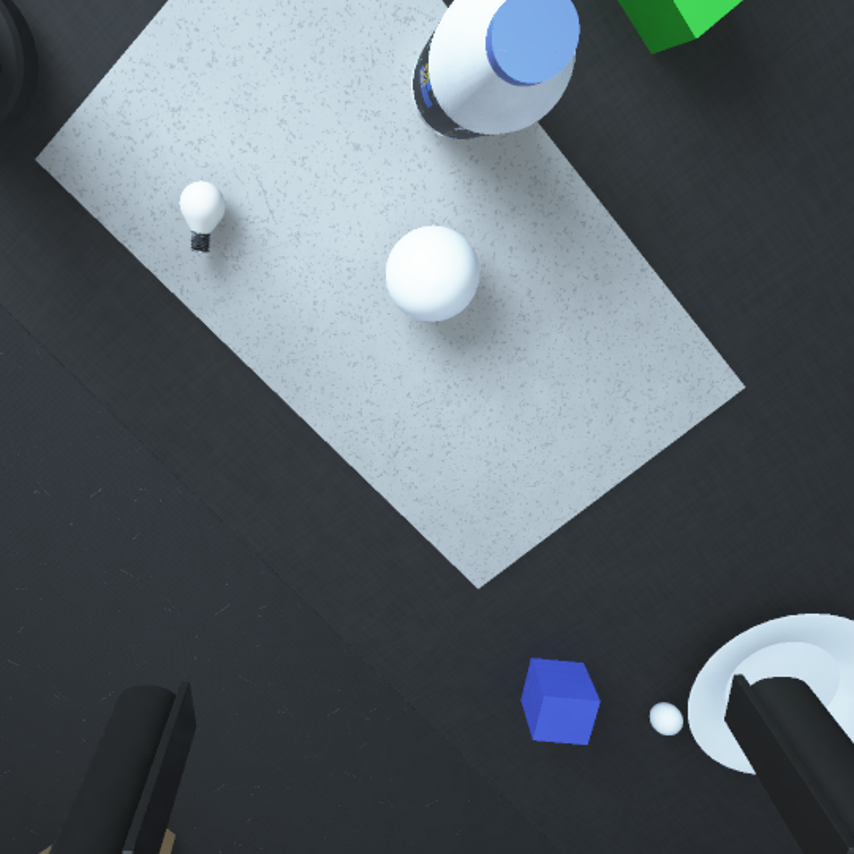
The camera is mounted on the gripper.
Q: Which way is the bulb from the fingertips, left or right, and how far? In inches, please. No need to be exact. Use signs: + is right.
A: -5
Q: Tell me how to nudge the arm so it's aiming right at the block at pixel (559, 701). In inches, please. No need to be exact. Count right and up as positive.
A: [5, -12]
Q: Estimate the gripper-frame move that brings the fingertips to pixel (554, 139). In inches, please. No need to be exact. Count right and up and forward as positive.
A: [4, 4, 14]
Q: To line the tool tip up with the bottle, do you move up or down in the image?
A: up
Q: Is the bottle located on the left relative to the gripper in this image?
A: No
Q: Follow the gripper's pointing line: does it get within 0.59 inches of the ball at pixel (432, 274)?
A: No
